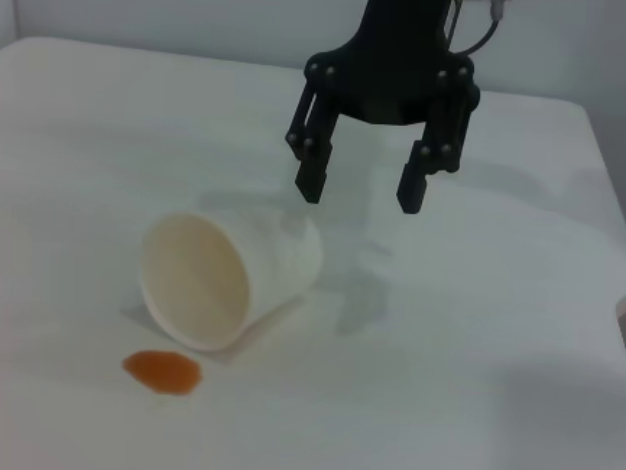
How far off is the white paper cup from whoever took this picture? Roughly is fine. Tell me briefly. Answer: 46 centimeters, roughly.
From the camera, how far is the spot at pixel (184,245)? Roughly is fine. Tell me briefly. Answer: The spot at pixel (184,245) sits about 46 centimeters away.
